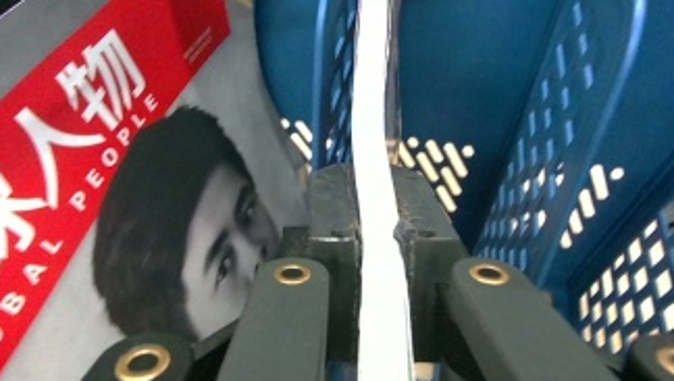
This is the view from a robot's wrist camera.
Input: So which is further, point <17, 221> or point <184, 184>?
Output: point <184, 184>
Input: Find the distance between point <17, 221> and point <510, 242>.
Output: 19.1 cm
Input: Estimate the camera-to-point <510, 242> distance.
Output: 21.0 cm
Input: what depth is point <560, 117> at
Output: 16.4 cm
